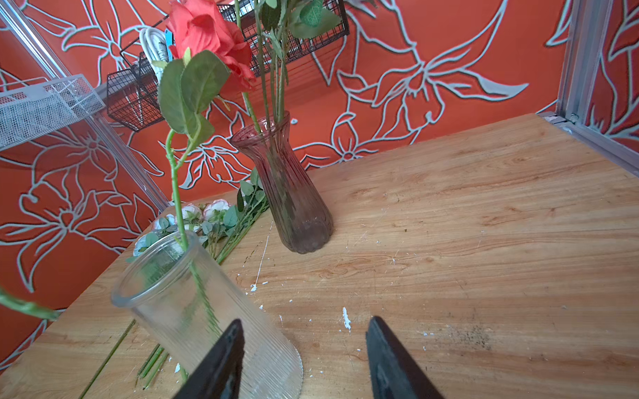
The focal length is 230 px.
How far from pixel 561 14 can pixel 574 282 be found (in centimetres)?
46.8

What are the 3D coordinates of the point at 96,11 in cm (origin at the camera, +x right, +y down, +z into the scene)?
(-56.1, -44.3, 54.9)

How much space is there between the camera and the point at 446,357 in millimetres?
244

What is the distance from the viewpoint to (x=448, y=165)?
476 millimetres

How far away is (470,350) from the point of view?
0.242m

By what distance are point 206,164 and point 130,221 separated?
332mm

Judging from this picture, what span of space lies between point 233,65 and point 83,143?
84.1 cm

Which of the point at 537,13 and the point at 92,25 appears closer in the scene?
the point at 537,13

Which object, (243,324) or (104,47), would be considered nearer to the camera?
(243,324)

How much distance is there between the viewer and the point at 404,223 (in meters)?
0.398

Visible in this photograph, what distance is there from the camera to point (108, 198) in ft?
2.407

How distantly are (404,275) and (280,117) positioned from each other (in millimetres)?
265

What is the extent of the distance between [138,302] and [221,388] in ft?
0.401

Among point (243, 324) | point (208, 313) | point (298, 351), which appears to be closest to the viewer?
point (208, 313)

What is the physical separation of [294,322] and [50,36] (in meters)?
0.957

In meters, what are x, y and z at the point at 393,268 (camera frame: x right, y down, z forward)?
(0.104, 0.092, 0.341)

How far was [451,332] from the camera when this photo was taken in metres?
0.258

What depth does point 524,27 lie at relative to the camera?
45.9cm

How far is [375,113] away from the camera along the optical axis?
0.588 m

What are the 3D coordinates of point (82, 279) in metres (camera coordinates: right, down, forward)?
(-0.683, 0.216, 0.641)

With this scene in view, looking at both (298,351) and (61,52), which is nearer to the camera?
(298,351)

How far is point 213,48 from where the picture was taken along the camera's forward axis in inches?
7.06

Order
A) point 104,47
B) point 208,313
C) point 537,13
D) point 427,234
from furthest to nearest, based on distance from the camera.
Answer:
point 104,47, point 537,13, point 427,234, point 208,313
